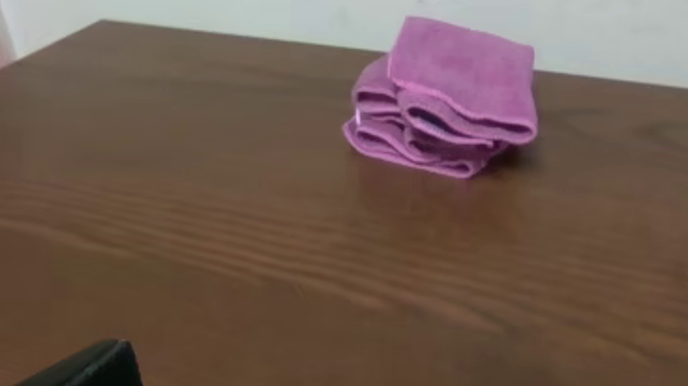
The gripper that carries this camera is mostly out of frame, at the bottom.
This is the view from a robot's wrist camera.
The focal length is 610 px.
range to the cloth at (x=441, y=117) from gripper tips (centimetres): 32
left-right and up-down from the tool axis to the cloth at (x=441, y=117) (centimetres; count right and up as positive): (2, -8)
